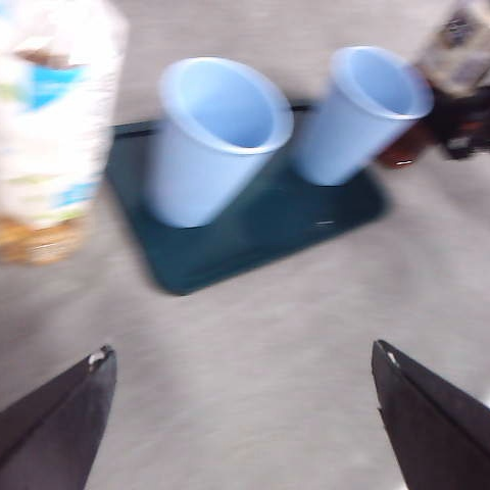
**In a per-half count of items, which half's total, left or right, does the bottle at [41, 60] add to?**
Left

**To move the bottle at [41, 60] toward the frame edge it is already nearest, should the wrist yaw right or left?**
Right

